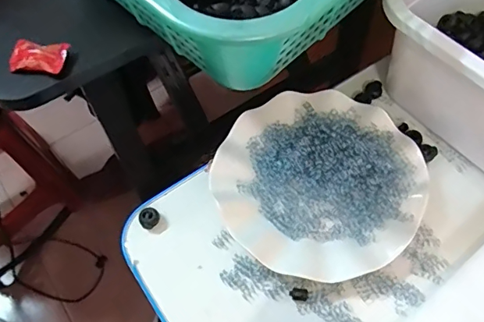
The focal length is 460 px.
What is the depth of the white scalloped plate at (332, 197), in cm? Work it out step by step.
Edges: (209, 186), (428, 186)
Real span ≈ 19.9 cm
Span in pixels = 428 − 209 = 219 px
Distance = focal length × real span ÷ span in pixels = 460 × 19.9 ÷ 219 = 41.8 cm
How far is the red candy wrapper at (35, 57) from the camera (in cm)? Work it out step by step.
Edges: (10, 55), (65, 60)
Real span ≈ 4.4 cm
Span in pixels = √((65 − 10)² + (60 − 55)²) = 55 px
Distance = focal length × real span ÷ span in pixels = 460 × 4.4 ÷ 55 = 36.8 cm
